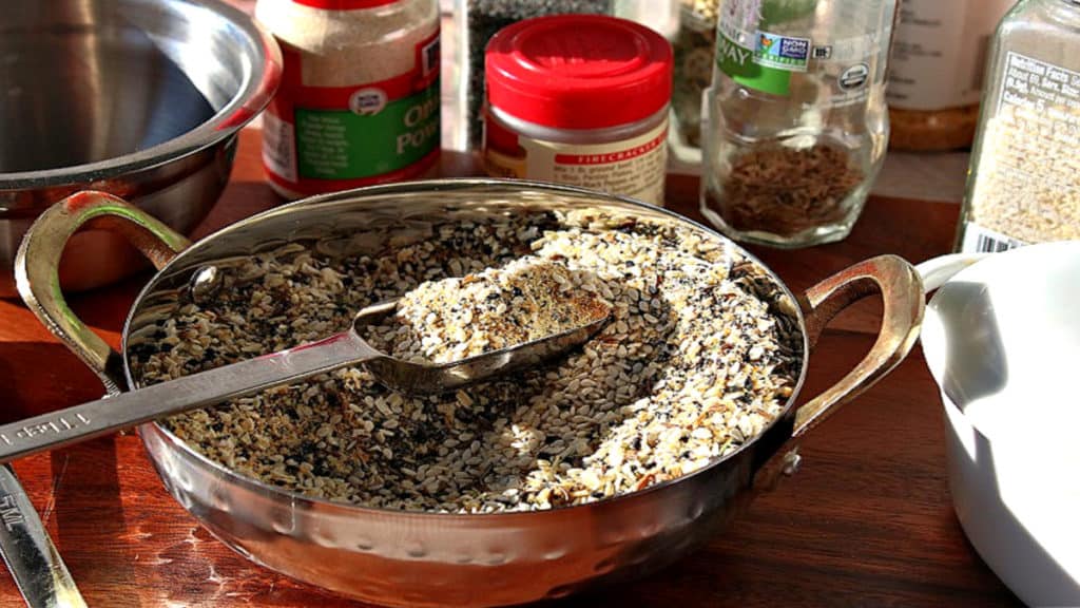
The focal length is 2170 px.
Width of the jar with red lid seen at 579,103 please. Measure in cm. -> 5.7
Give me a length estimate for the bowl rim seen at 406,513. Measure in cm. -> 17.1
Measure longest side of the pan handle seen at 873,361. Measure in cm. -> 7.0
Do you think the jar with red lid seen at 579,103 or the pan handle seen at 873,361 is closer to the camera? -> pan handle
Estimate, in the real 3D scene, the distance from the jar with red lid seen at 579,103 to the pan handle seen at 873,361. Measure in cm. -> 16.4
